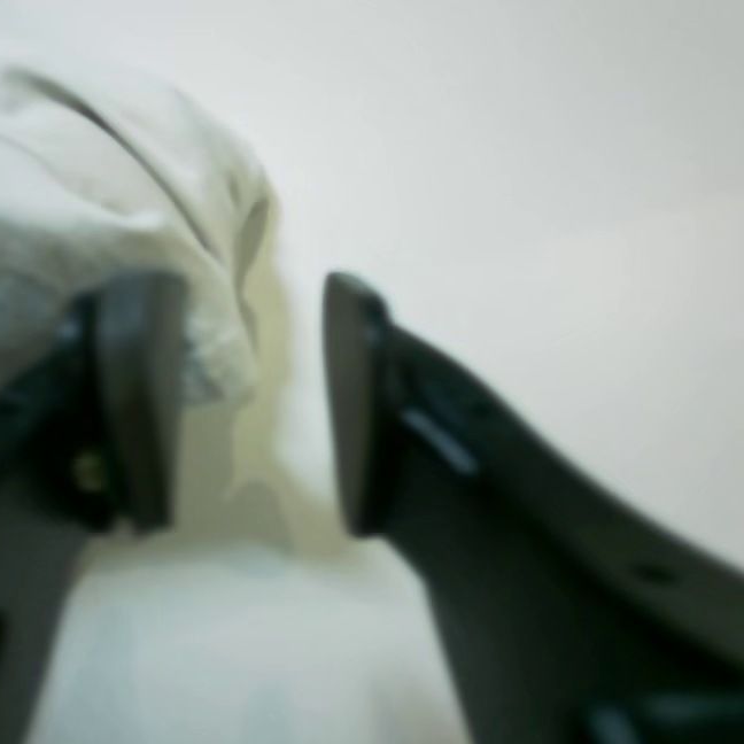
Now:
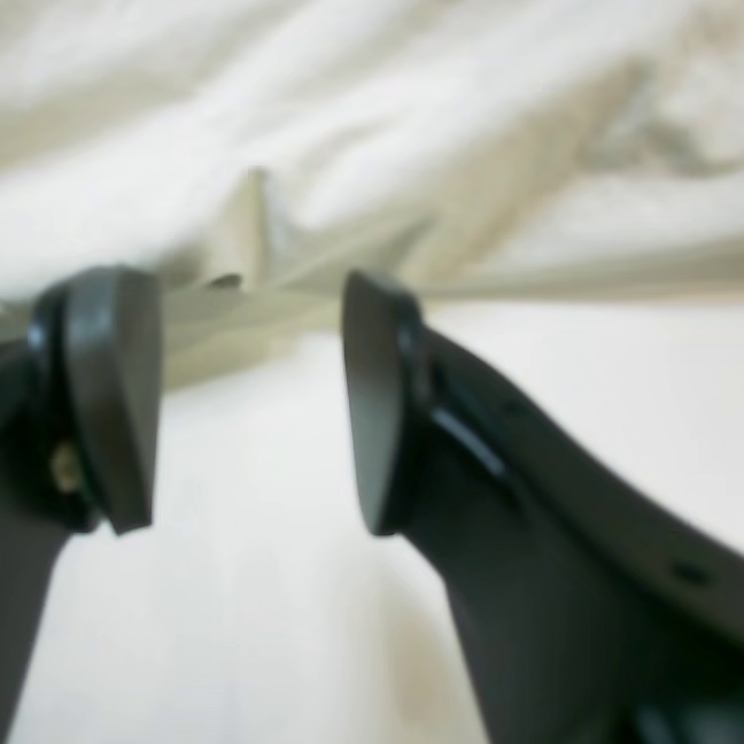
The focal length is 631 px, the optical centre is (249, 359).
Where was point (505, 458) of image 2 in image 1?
on the gripper
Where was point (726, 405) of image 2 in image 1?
hidden
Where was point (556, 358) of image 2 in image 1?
hidden
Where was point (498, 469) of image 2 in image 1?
on the gripper
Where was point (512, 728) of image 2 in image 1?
on the gripper
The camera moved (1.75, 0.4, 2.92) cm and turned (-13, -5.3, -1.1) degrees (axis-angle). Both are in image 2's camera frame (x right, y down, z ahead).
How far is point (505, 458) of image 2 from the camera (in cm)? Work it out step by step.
In image 1: it moves with the camera, so can't triangulate
Estimated depth: about 7.1 cm
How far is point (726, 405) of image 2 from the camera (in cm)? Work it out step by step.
In image 1: hidden, so can't triangulate
Estimated depth: about 17.2 cm
